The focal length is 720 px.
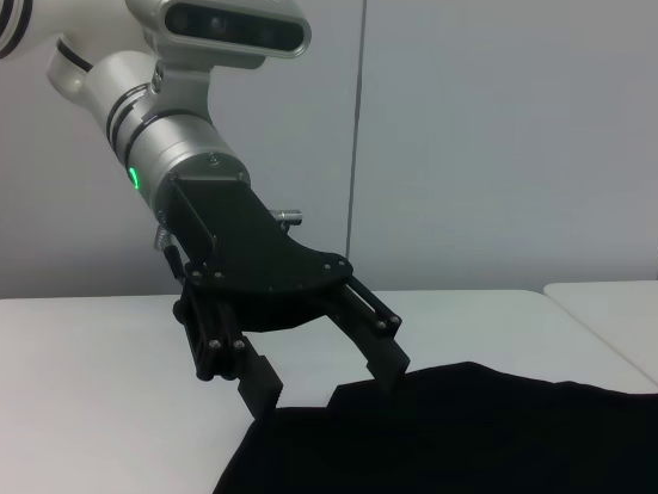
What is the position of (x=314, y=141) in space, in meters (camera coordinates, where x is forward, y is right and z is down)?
(0.806, -0.016, -0.118)

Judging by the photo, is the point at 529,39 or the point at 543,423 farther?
the point at 529,39

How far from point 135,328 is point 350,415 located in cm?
24.0

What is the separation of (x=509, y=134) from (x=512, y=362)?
0.291 meters

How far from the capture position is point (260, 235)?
1.270 ft

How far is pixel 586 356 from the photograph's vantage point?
67.5 centimetres

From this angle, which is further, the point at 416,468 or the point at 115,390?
the point at 115,390

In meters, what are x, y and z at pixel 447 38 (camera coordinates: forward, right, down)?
(0.778, 0.128, -0.225)

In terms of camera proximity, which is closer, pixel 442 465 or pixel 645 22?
pixel 442 465

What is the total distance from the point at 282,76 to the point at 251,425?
1.319ft

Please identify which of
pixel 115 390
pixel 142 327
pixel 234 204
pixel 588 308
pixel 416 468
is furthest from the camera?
pixel 588 308

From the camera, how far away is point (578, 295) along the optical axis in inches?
32.18

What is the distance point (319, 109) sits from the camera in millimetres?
794

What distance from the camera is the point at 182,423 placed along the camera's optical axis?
533 millimetres

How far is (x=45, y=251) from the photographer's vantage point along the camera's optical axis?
2.688 ft

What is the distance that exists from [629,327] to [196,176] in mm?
516

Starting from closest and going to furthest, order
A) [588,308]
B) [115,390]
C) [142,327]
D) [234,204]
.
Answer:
[234,204] < [115,390] < [142,327] < [588,308]

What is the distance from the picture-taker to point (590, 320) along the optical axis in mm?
752

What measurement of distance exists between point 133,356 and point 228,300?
30.7 centimetres

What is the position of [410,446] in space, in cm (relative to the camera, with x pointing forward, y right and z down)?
(51.2, 5.7, 14.1)

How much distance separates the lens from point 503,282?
2.915 feet

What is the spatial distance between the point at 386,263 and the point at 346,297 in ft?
1.621

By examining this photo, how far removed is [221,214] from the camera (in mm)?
394
